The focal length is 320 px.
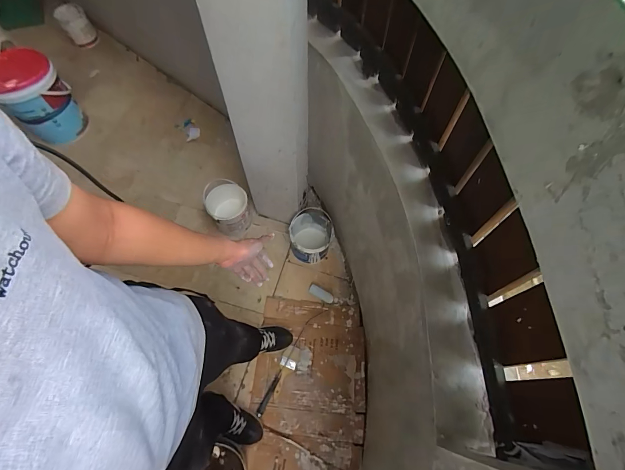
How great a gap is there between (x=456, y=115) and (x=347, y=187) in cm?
56.1

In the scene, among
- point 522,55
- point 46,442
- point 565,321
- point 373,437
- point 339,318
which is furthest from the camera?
point 339,318

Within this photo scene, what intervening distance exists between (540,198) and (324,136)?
92.0 cm

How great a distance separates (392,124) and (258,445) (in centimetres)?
119.0

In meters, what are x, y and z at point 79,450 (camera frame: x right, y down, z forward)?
(-0.183, 0.169, 0.252)

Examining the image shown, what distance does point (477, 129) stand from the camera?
551 millimetres

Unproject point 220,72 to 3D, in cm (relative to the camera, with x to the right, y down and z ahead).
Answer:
(-26.2, -46.1, 91.1)

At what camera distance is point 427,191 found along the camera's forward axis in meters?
0.76

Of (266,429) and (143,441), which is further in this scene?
(266,429)

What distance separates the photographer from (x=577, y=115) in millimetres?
262

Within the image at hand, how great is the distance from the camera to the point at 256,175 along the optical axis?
1.28 metres

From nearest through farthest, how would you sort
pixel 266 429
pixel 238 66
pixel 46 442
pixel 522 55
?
pixel 46 442, pixel 522 55, pixel 238 66, pixel 266 429

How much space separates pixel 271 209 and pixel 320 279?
402 millimetres

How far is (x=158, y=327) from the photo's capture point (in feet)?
1.40

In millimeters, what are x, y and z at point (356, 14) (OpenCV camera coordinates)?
(119, -597, 870)

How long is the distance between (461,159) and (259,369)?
1.09m

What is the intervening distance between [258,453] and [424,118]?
1235 millimetres

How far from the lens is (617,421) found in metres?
0.23

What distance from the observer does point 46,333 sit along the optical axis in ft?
0.69

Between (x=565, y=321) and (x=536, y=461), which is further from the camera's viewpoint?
(x=536, y=461)

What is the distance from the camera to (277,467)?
1.15 meters

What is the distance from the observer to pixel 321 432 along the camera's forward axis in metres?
1.21

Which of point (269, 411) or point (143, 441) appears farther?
point (269, 411)
